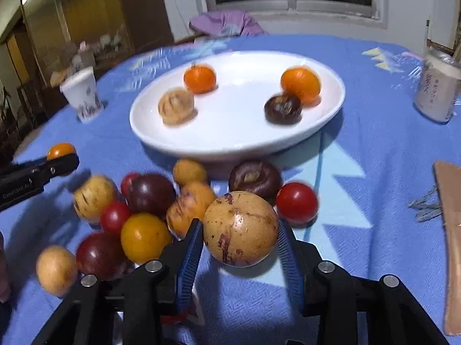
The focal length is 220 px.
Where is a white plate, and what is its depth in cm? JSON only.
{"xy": [230, 127], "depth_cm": 23.7}
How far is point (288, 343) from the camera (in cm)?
9.8
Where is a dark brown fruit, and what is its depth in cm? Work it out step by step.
Pixel: (283, 109)
Edge pixels: (264, 109), (301, 109)
Size in pixels = 301 - 264 = 37 px
True size ≈ 3.7 cm
Depth = focal length × true size / size in pixels = 220 × 3.7 / 37 = 22.0 cm
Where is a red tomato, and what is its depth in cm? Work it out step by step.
Pixel: (297, 202)
Edge pixels: (297, 182), (297, 225)
Size in pixels = 225 - 182 = 43 px
True size ≈ 2.8 cm
Depth = focal length × true size / size in pixels = 220 × 2.8 / 43 = 14.3 cm
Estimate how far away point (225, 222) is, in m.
0.115
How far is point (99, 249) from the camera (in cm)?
12.0
